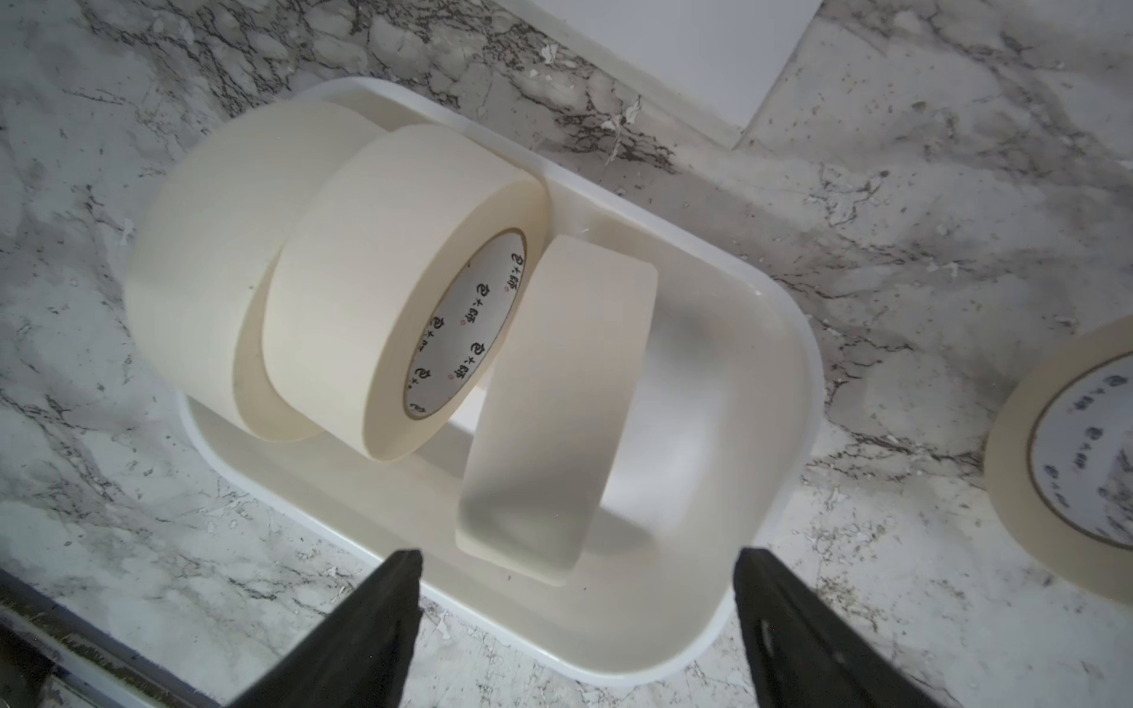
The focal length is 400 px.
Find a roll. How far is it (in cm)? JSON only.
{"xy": [415, 246], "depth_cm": 10.5}
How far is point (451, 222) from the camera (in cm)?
10.9
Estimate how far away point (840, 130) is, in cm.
20.6
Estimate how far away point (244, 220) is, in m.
0.104
